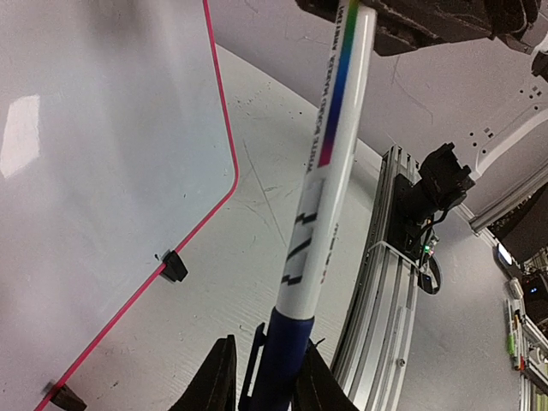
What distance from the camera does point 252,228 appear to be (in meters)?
0.35

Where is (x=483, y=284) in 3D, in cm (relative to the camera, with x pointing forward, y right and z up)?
(51.3, 48.8, -19.0)

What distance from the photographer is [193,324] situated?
0.26 meters

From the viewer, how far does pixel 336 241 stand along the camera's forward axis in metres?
0.40

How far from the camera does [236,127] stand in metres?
0.45

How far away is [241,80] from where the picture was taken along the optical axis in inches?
21.25

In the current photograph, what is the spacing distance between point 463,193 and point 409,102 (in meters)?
0.26

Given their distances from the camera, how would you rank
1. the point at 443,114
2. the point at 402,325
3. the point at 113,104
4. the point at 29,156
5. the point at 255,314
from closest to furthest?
the point at 29,156 → the point at 113,104 → the point at 255,314 → the point at 402,325 → the point at 443,114

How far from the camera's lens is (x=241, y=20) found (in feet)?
1.89

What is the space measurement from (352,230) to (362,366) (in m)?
0.20

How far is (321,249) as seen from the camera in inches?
2.50

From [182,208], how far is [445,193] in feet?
1.22

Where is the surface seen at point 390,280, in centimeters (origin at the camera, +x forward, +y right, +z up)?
(38.8, 18.0, -11.7)

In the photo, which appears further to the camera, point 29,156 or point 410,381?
point 410,381

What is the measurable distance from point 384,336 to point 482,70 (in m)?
0.52

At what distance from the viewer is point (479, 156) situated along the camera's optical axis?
1.135 feet

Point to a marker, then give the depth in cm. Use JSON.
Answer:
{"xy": [333, 163], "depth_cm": 6.2}

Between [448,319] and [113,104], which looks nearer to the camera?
[113,104]
